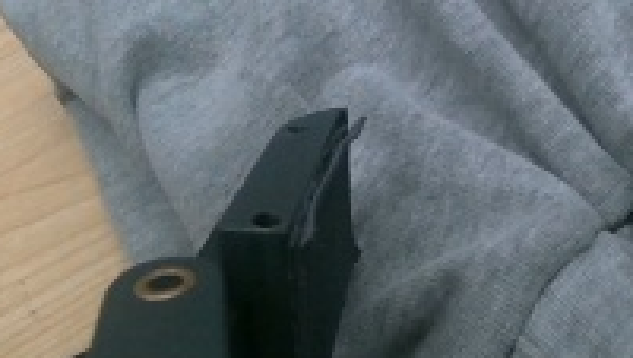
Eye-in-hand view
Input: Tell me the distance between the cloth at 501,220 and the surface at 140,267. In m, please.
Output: 0.044
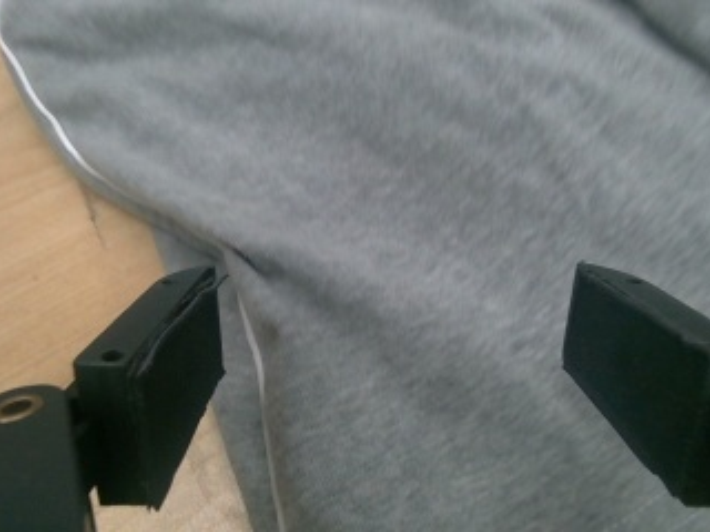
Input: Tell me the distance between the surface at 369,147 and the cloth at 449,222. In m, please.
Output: 0.033
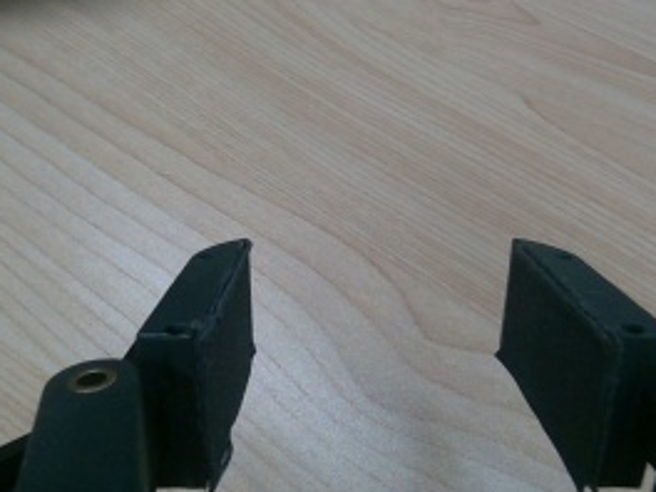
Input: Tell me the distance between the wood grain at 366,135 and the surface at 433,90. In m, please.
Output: 0.037
